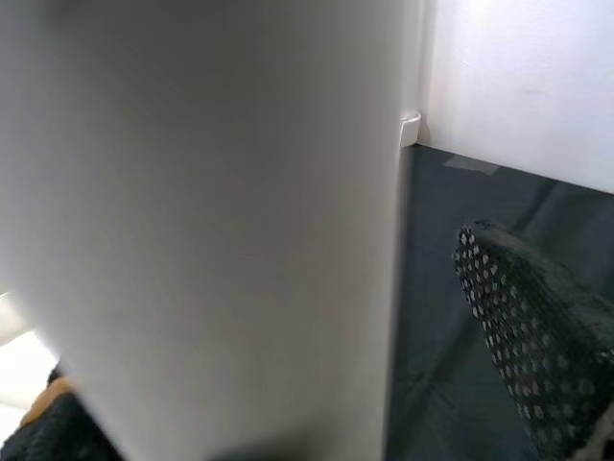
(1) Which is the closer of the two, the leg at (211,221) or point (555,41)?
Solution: leg at (211,221)
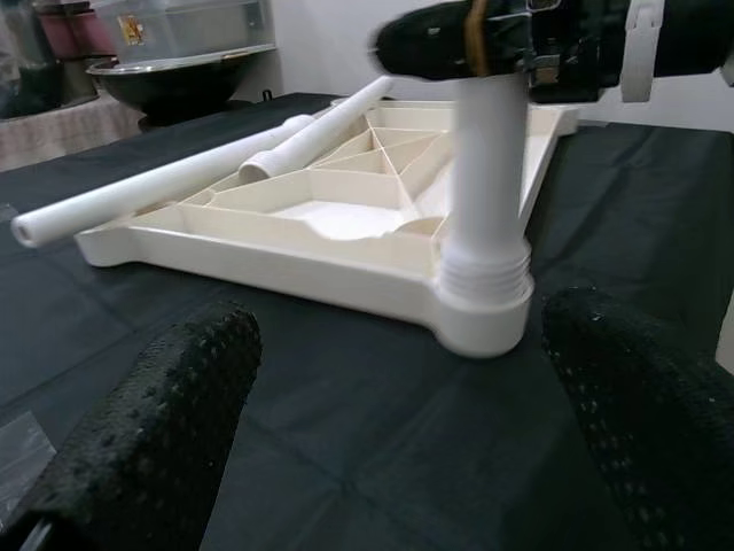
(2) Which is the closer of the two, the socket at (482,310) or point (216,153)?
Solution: socket at (482,310)
